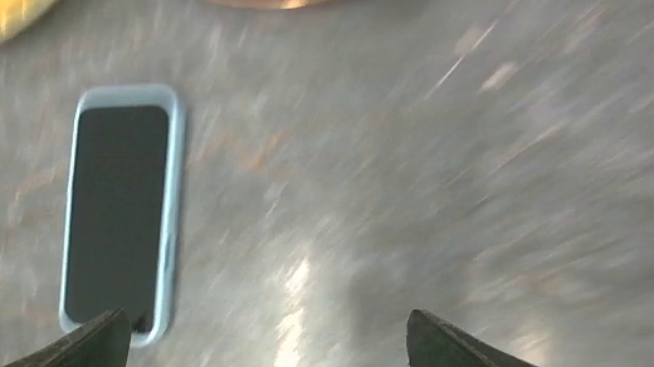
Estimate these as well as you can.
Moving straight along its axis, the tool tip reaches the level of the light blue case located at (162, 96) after 7.3 inches.
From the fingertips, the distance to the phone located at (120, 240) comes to 7.0 inches.
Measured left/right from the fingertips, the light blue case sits 2.5 inches left.
